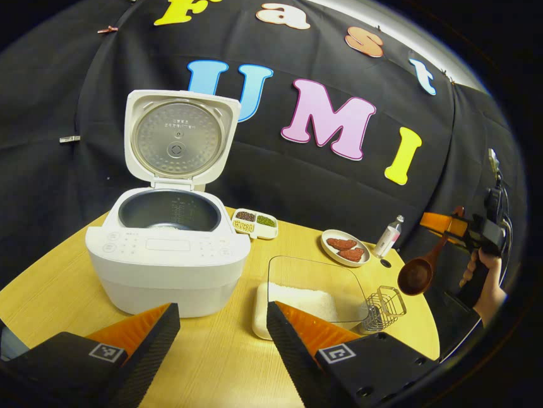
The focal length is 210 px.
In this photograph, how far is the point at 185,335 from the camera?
0.783 feet

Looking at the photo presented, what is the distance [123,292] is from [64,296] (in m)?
0.180

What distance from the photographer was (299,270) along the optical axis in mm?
482

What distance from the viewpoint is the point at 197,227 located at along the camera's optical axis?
1.445ft

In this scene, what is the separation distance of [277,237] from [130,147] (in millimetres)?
515

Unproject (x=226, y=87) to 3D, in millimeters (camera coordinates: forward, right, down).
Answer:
(624, -135, -494)

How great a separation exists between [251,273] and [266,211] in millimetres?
398

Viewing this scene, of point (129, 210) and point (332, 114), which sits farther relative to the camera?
point (332, 114)

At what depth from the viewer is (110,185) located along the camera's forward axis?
68.9cm

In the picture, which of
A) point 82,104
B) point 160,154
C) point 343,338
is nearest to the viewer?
point 343,338

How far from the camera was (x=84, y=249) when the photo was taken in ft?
1.014

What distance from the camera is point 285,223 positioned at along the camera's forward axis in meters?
0.767

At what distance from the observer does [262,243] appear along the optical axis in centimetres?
59.4

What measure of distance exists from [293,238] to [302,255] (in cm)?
10.4

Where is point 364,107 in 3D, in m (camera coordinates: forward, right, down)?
(0.661, 0.400, -0.427)

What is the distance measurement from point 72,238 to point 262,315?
0.506m

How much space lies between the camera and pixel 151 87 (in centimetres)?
57.4

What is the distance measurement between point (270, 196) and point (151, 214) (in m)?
0.481

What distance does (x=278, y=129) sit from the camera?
0.701m

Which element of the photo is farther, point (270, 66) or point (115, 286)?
point (270, 66)

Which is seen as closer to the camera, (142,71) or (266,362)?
(266,362)

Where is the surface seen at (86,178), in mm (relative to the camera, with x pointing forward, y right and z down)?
(601, -794, -152)

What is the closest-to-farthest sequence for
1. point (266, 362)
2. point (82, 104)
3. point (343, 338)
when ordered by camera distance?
point (343, 338) → point (266, 362) → point (82, 104)
